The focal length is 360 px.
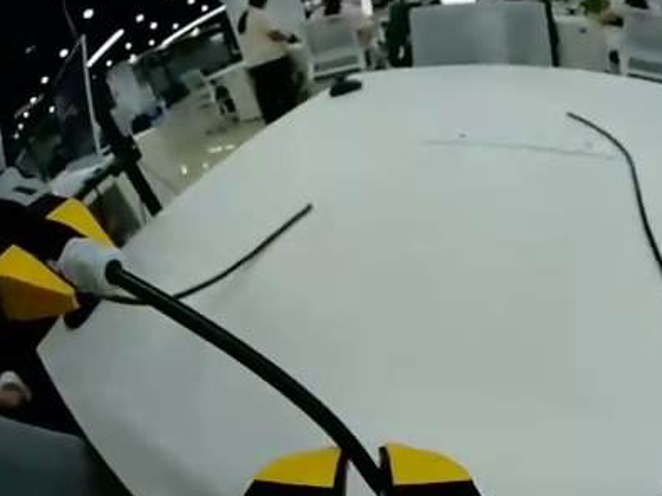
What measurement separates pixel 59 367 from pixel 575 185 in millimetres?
705

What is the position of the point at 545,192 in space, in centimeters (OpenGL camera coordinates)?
(24.3, 6.8, -35.1)

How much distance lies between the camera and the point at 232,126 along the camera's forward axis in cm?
417.0

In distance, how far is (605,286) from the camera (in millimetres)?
231

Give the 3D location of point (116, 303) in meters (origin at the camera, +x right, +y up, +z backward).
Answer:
(-0.306, -0.073, -0.436)

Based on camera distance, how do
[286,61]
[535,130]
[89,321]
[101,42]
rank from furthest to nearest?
[101,42] → [286,61] → [535,130] → [89,321]

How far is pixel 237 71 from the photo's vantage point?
140.44 inches

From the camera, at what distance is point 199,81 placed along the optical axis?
3.874 m

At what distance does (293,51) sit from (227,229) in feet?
11.036

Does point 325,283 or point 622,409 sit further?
point 325,283

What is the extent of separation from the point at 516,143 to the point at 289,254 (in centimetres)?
36.2

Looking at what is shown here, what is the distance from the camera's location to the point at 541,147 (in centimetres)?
43.4

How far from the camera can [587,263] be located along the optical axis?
10.15 inches

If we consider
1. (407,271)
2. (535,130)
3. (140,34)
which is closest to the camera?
(407,271)

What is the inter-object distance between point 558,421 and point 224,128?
4630 millimetres

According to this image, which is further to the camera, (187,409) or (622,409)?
(187,409)

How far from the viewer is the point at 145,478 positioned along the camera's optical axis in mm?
216

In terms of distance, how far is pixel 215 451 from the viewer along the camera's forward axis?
0.742 feet

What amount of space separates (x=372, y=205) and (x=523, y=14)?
0.924 metres

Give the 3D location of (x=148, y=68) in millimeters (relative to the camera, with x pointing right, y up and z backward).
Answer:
(-2987, 2975, -4728)

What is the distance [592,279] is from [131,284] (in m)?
0.318

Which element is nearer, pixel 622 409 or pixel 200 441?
pixel 622 409

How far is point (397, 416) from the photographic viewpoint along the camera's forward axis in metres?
0.213
